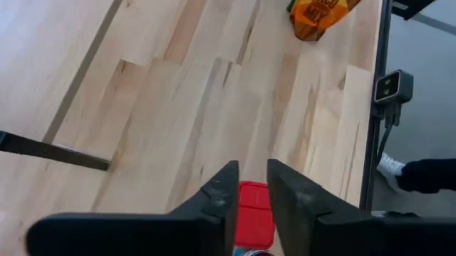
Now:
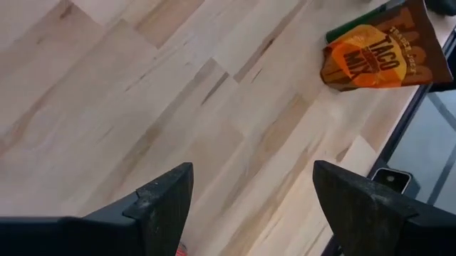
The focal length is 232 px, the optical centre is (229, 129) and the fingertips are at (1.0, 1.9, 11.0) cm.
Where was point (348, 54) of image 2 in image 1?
[305, 11]
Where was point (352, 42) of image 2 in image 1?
[303, 2]
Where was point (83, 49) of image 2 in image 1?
[139, 84]
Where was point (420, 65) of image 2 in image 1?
out of view
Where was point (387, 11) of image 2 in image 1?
out of view
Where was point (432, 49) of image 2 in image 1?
out of view
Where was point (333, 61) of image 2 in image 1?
[298, 22]
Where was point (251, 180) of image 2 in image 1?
[280, 126]
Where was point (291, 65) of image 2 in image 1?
[271, 39]
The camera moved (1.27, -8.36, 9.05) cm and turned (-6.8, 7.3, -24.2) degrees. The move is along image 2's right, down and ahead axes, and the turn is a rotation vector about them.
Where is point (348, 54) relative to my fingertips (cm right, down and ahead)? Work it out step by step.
Match in image 1: (305, 11)
Lens distortion: small
Corrected for the turn = (305, 11) rotated by (6.8, -7.3, 24.2) degrees = (325, 19)
Disparity in y = 19 - 54 = -35 px
Pixels from centre = 19 - 129 = -110 px
Depth = (focal length * move down - pixels from centre * move ahead) / disparity = (232 * (-8.36) - (-110) * 9.05) / (-35) = (-1939.52 - (-995.5)) / (-35) = -944.02 / (-35) = 27.0 cm
Right of the camera: about 14.0 cm
Down from the camera: about -8.9 cm
From the fingertips = (right, down, depth) - fingertips = (14.0, -8.9, 27.0) - (1.0, 1.9, 11.0) = (13.0, -10.8, 16.0) cm
Between the fingers? no
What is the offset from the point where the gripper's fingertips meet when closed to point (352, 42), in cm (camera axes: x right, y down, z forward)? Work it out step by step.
Match in image 1: (303, 2)
Lens distortion: small
Corrected for the turn = (303, 2) rotated by (6.8, -7.3, 24.2) degrees = (327, 9)
Disparity in y = 9 - 42 = -33 px
Pixels from centre = 9 - 129 = -120 px
Depth = (focal length * move down - pixels from centre * move ahead) / disparity = (232 * (-8.36) - (-120) * 9.05) / (-33) = (-1939.52 - (-1086)) / (-33) = -853.52 / (-33) = 25.9 cm
Right of the camera: about 13.9 cm
Down from the camera: about -9.9 cm
From the fingertips = (right, down, depth) - fingertips = (13.9, -9.9, 25.9) - (1.0, 1.9, 11.0) = (12.9, -11.8, 14.9) cm
Between the fingers? no
